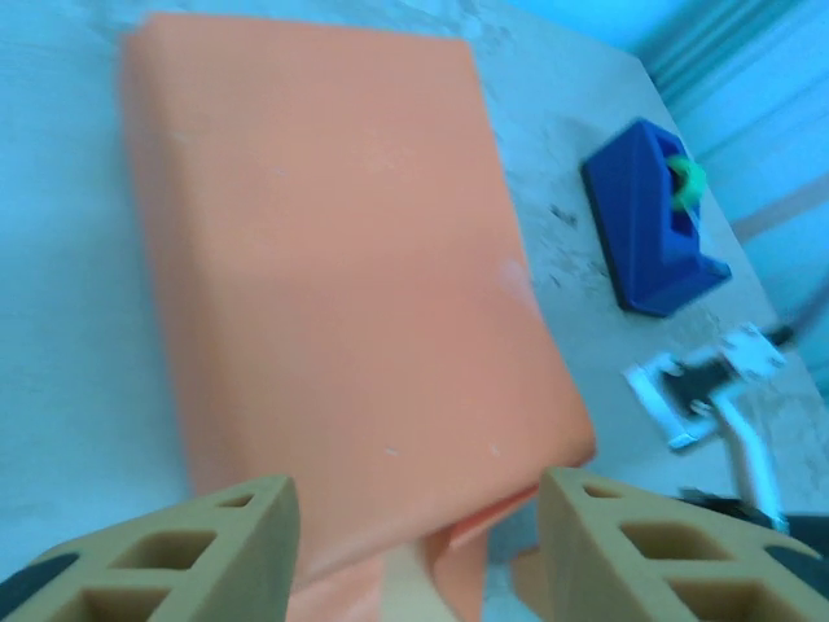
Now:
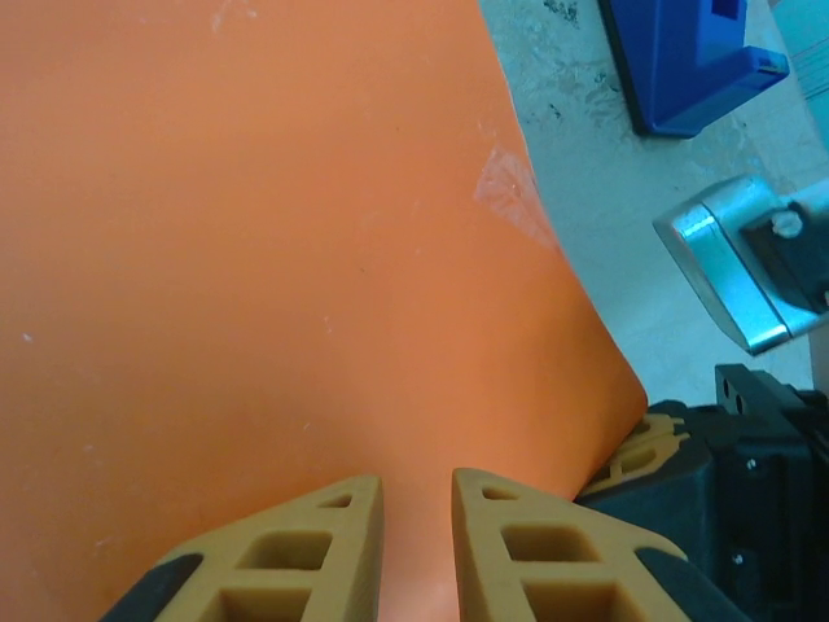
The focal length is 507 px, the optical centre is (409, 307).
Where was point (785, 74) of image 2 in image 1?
[726, 276]
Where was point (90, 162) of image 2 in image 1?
[294, 231]
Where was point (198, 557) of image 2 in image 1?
on the gripper
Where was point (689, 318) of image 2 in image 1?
[665, 459]
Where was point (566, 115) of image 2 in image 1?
[564, 285]
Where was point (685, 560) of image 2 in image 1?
on the gripper
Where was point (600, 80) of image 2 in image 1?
[591, 266]
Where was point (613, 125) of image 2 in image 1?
[601, 298]
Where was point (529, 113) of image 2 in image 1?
[535, 278]
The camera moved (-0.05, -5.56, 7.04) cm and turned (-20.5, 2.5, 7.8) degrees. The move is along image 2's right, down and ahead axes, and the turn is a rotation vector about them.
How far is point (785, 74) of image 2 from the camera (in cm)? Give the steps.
In image 1: (726, 276)
Lens distortion: small
Without the rotation = (726, 276) rotated by (20.5, -2.5, -7.8) degrees = (707, 38)
Shift in x = 707 − 785 = -78 px
Pixels from centre = 707 − 409 = 298 px
Depth = (focal length × move right − pixels from centre × move ahead) ÷ shift = (507 × (-0.05) − 298 × 7.04) ÷ (-78) = (-25.35 − 2097.92) ÷ (-78) = -2123.27 ÷ (-78) = 27.2 cm
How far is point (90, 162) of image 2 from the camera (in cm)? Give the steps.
In image 1: (294, 231)
Lens distortion: small
Without the rotation = (294, 231) rotated by (20.5, -2.5, -7.8) degrees = (230, 46)
Shift in x = 230 − 90 = 140 px
Pixels from centre = 230 − 409 = -179 px
Depth = (focal length × move right − pixels from centre × move ahead) ÷ shift = (507 × (-0.05) − (-179) × 7.04) ÷ 140 = (-25.35 − (-1260.16)) ÷ 140 = 1234.81 ÷ 140 = 8.8 cm
